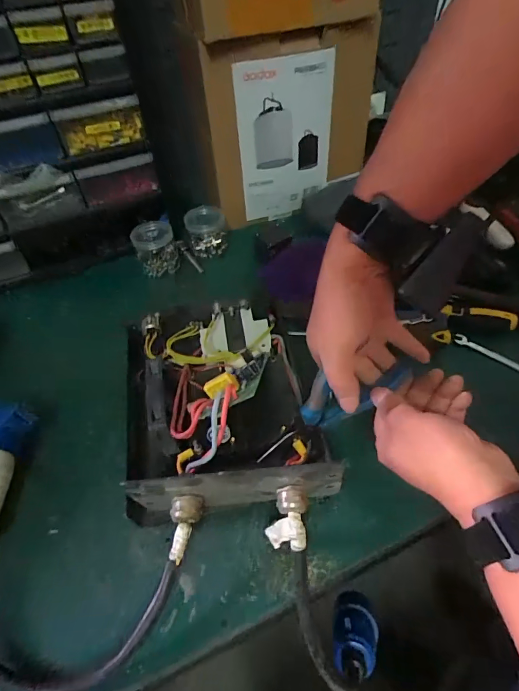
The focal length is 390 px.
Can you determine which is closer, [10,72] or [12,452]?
[12,452]

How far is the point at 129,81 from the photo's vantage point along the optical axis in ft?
1.680

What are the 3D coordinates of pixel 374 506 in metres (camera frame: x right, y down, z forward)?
(0.108, 0.151, 0.364)

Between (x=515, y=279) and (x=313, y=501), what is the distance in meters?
0.419

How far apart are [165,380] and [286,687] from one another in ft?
3.148

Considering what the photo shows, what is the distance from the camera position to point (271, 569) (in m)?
0.336

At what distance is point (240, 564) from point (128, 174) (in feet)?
1.803

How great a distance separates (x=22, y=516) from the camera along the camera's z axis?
0.371 m

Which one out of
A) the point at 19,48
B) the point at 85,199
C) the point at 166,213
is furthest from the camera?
the point at 166,213

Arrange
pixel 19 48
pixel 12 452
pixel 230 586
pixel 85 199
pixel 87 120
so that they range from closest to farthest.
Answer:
pixel 230 586 → pixel 12 452 → pixel 19 48 → pixel 87 120 → pixel 85 199

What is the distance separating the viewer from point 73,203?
591 mm

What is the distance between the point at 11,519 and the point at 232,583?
0.218 meters

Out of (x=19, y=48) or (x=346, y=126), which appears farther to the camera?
(x=346, y=126)

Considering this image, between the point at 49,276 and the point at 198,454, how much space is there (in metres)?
0.455

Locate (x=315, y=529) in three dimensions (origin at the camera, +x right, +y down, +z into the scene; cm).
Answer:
(5.0, 16.5, 34.9)

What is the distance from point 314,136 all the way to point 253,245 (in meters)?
0.205

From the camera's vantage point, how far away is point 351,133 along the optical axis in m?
0.745

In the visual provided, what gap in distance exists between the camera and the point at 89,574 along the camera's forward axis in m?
0.344

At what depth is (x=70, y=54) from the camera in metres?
0.466

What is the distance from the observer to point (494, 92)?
0.219 metres

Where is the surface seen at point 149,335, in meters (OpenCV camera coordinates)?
(-0.120, -0.011, 0.425)

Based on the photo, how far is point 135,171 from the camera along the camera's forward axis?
59.1 centimetres

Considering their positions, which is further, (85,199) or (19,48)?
(85,199)
